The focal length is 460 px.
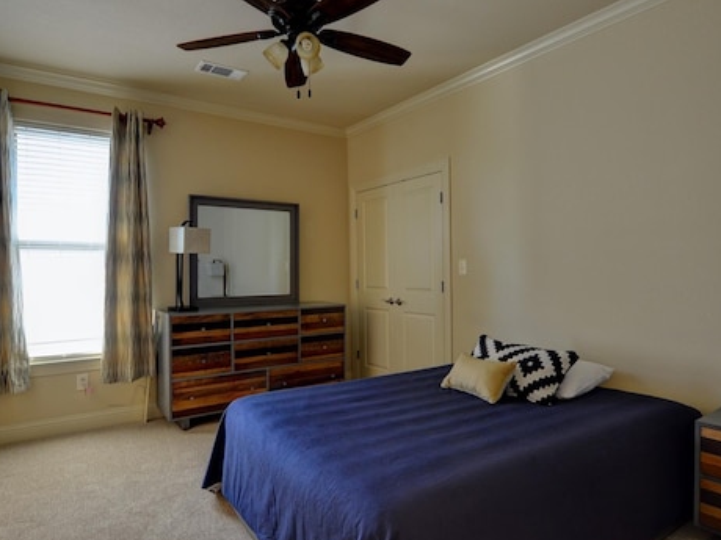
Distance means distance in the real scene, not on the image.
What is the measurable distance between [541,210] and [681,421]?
1491 mm

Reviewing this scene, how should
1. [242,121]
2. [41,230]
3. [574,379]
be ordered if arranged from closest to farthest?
[574,379]
[41,230]
[242,121]

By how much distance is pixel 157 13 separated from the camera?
8.72ft

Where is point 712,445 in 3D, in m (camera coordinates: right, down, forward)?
(1.53, 0.76, 2.11)

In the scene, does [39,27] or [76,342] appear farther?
[76,342]

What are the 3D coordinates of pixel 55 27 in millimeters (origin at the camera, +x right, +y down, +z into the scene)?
(-1884, -1499, 2775)

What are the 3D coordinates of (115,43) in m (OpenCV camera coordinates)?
(-1.63, -1.50, 3.00)

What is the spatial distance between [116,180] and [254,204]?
1.21m

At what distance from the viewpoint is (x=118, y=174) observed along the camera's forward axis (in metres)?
3.60

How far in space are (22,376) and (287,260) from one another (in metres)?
2.34

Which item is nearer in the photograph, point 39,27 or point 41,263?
point 39,27

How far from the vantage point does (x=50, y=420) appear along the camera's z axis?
3.44 m

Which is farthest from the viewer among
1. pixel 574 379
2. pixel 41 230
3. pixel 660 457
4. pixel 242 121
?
pixel 242 121

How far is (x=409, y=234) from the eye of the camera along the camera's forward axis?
4.25m

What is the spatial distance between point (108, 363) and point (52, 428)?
625 mm

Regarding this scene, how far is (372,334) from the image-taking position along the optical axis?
186 inches

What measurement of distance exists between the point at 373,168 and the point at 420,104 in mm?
833

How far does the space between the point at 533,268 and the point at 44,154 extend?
12.2 ft

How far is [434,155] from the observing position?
13.1 ft

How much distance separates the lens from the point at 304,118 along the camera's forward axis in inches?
181

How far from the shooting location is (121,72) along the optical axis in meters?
3.48

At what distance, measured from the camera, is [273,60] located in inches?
91.9
